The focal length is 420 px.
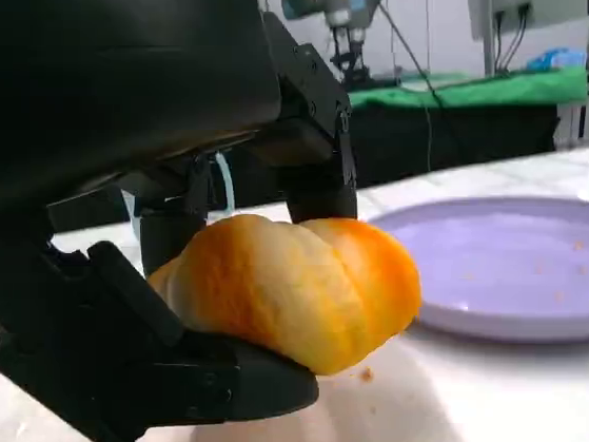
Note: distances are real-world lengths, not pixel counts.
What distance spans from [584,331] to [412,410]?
0.285 ft

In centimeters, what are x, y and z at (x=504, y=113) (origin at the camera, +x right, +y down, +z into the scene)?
(45.0, -23.2, 89.9)

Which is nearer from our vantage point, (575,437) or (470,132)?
(575,437)

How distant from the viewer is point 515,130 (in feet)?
2.997

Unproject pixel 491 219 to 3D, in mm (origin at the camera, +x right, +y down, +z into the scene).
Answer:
(167, -1, 353)

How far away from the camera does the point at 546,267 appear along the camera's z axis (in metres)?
0.280

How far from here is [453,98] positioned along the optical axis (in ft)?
2.892

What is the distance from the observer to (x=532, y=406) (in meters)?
0.173

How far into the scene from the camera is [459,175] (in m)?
0.592

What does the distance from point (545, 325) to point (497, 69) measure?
1.600 metres

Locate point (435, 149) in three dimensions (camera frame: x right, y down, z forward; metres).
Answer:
(0.306, -0.156, 0.908)

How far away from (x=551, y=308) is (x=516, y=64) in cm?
186.0

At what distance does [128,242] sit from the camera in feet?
1.649

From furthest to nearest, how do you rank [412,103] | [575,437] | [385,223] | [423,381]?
[412,103], [385,223], [423,381], [575,437]

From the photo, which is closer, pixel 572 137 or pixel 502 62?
pixel 572 137

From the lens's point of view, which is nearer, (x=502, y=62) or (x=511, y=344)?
(x=511, y=344)

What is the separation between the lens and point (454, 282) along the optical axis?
0.917ft

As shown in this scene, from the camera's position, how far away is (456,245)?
1.089 feet

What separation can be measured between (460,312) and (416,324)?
0.047 m

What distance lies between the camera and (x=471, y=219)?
0.358 m

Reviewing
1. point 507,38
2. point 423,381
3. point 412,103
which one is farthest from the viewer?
point 507,38

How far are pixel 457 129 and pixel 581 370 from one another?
31.09 inches

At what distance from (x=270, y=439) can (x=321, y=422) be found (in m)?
0.024
